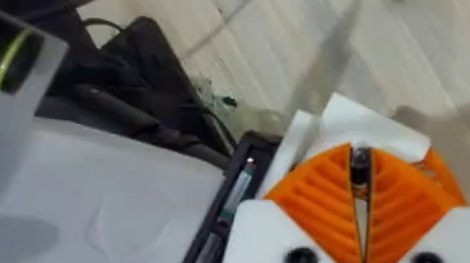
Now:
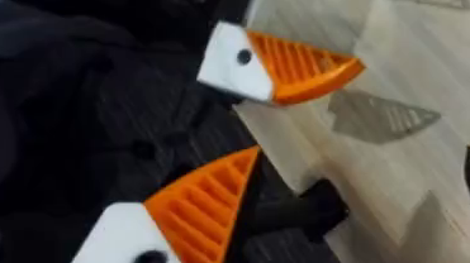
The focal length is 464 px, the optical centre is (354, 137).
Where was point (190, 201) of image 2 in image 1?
on the gripper
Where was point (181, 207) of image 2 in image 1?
on the gripper
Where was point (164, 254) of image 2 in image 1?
on the gripper
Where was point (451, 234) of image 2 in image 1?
out of view
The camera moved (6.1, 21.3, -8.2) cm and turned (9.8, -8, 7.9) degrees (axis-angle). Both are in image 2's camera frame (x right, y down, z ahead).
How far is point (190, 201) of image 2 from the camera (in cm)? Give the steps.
Match in image 1: it moves with the camera, so can't triangulate
Depth ~ 14.6 cm
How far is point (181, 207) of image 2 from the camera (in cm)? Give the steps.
Match in image 1: it moves with the camera, so can't triangulate
Depth ~ 14.2 cm
